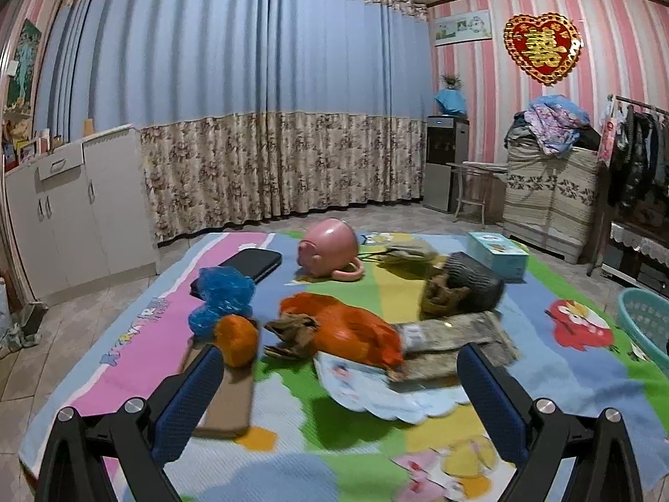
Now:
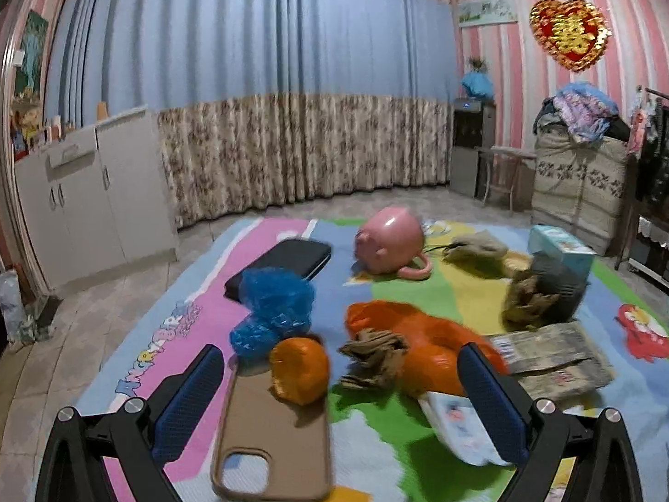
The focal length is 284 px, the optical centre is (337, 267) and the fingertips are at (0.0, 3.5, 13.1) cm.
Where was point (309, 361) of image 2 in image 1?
[238, 331]
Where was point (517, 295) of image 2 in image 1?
[431, 290]
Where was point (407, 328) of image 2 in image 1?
[328, 316]
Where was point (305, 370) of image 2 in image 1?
[234, 337]
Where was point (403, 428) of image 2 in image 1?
[310, 387]
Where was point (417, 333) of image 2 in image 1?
[336, 319]
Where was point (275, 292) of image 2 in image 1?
[222, 285]
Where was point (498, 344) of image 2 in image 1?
[408, 330]
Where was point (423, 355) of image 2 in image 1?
[329, 331]
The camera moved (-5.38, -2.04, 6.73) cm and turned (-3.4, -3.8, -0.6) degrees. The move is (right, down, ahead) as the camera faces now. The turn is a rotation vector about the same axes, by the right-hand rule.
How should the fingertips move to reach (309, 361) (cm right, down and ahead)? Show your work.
In image 1: (238, 331)
Lens distortion: too large to triangulate
Estimated depth ≈ 18.0 cm
Right of the camera ≈ -1.9 cm
Down from the camera ≈ 6.2 cm
Offset = (right, down, depth) - fingertips = (-1.9, 6.2, 18.0) - (0.0, 3.5, 13.1) = (-1.9, 2.7, 4.9) cm
Would the fingertips close on that exact spot? no
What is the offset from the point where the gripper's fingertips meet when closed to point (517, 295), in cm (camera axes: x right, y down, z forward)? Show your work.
In image 1: (431, 290)
Lens distortion: too large to triangulate
Estimated depth ≈ 24.7 cm
Right of the camera ≈ 18.3 cm
Down from the camera ≈ 2.9 cm
Offset = (right, down, depth) - fingertips = (18.3, 2.9, 24.7) - (0.0, 3.5, 13.1) = (18.3, -0.6, 11.6) cm
Would the fingertips close on that exact spot? no
